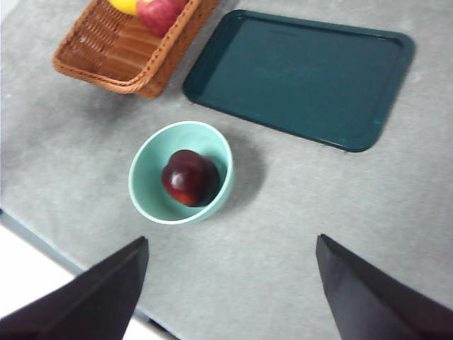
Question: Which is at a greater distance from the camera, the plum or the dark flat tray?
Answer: the dark flat tray

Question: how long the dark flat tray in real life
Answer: 27.1 cm

